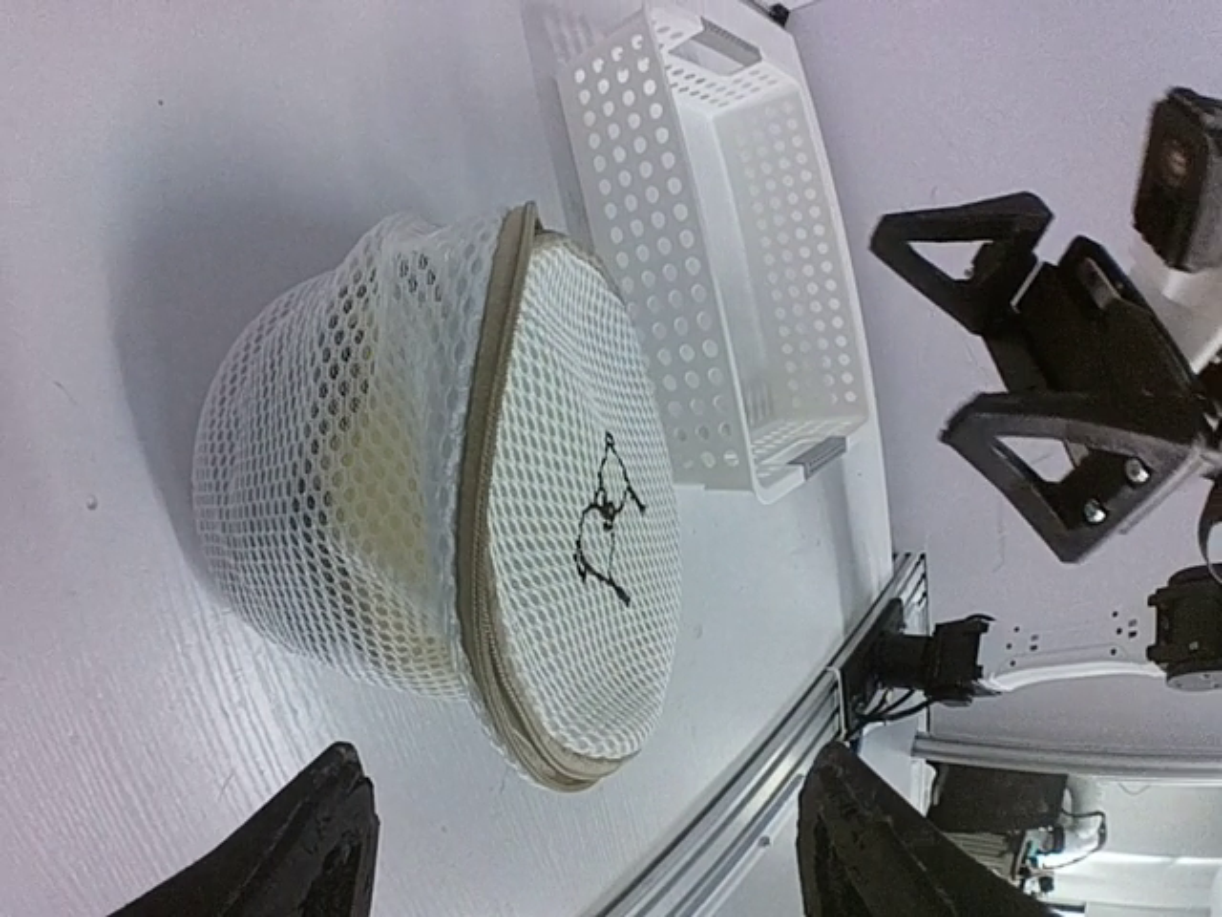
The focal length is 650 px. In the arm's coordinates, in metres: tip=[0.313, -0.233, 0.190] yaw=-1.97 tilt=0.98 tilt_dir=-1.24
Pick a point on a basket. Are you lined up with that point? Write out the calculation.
Basket: at (711, 323)
Going straight down, the gripper lands at: (230, 635)
Error right in the image ≈ 0.201 m
Error up in the image ≈ 0.151 m
Image right, in the arm's axes = (cos(yaw), sin(yaw)) = (cos(-1.97), sin(-1.97)) = (-0.389, -0.921)
Image up, in the arm's axes = (-sin(yaw), cos(yaw)) = (0.921, -0.389)
Move = error right × image right + error up × image up = 0.201 × (-0.389, -0.921) + 0.151 × (0.921, -0.389) = (0.061, -0.244) m
Goal = tip + move = (0.313, -0.233) + (0.061, -0.244) = (0.374, -0.477) m
Distance to move = √(0.061² + (-0.244)²) = 0.252 m
Lined up (within 0.02 m)? 0.252 ≥ 0.02, so no
